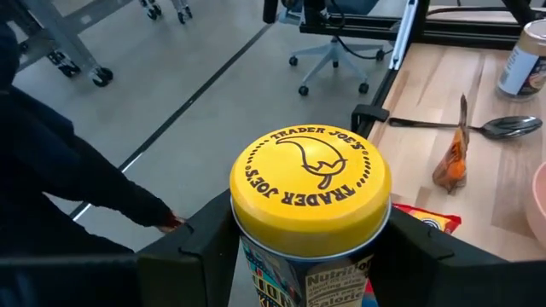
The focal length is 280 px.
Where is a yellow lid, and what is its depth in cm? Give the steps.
Position in the image: (310, 178)
Edges: (231, 191), (389, 191)
Size in pixels = 389 - 231 = 158 px
True size ≈ 4.3 cm
Depth = focal length · true size / size in pixels = 280 · 4.3 / 158 = 7.6 cm
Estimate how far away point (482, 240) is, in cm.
33.5
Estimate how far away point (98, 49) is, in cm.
299.0
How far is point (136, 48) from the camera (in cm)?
286.1
